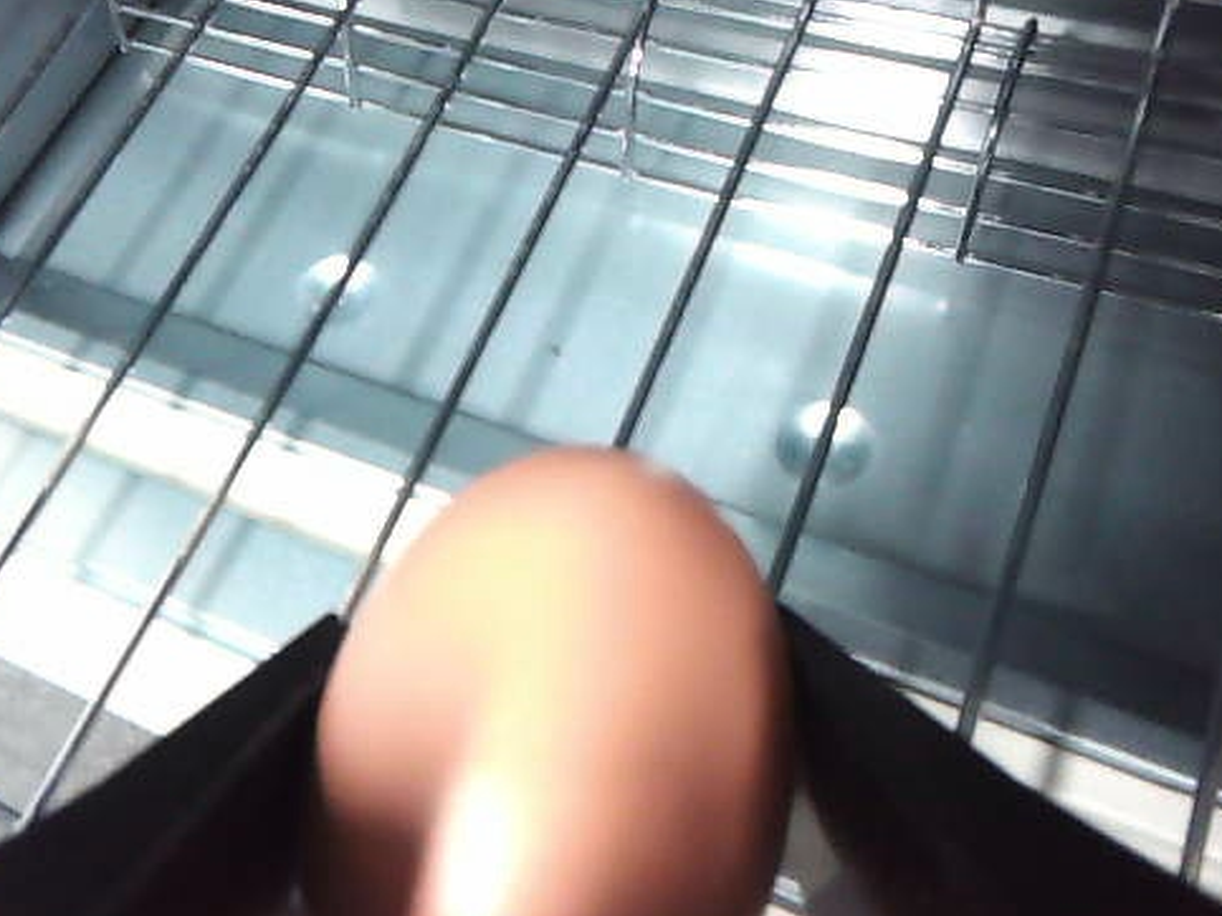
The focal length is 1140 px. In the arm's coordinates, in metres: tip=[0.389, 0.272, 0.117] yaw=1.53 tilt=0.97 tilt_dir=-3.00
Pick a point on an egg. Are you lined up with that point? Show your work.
Egg: at (557, 732)
Spot straight below the gripper: (560, 647)
Error right in the image: about 0.008 m
Error up in the image: about -0.019 m
Image right, in the arm's axes = (cos(yaw), sin(yaw)) = (cos(1.53), sin(1.53)) = (0.041, 0.999)
Image up, in the arm's axes = (-sin(yaw), cos(yaw)) = (-0.999, 0.041)
Move = error right * image right + error up * image up = 0.008 * (0.041, 0.999) + (-0.019) * (-0.999, 0.041) = (0.019, 0.007) m
New position = tip + move = (0.389, 0.272) + (0.019, 0.007) = (0.408, 0.279) m
Distance to move = sqrt(0.019^2 + 0.007^2) = 0.02025 m
Lined up (within 0.02 m)? 0.02025 >= 0.02, so no
